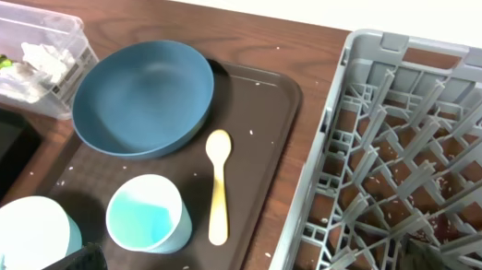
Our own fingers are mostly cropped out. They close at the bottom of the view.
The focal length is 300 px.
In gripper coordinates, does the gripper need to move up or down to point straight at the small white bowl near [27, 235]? down
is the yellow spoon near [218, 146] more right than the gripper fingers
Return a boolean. false
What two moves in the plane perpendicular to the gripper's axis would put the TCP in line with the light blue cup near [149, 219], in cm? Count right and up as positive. [-11.3, -13.2]
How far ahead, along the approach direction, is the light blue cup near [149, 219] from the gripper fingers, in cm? 20.7
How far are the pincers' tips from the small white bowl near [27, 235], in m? 0.389
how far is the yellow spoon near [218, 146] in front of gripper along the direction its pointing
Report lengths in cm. 30.9
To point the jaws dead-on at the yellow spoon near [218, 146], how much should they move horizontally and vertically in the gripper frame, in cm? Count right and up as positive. [-4.2, -8.5]
